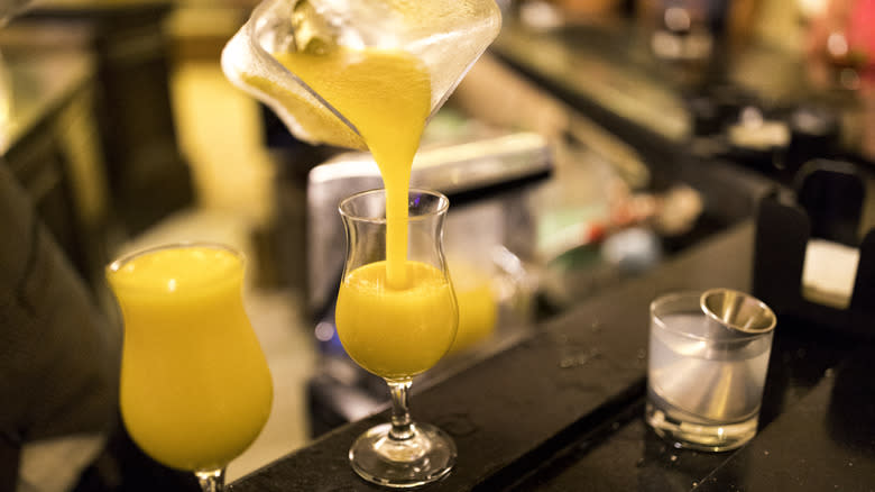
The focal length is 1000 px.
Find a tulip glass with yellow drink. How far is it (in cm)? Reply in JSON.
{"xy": [398, 329], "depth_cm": 54.4}
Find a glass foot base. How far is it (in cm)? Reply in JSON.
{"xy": [403, 456], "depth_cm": 56.5}
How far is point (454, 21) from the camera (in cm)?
50.2
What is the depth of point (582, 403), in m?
0.615
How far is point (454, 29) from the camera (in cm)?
50.3
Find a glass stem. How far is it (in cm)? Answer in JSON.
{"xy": [401, 410], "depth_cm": 57.1}
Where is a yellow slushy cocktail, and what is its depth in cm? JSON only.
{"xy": [190, 356], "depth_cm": 53.0}
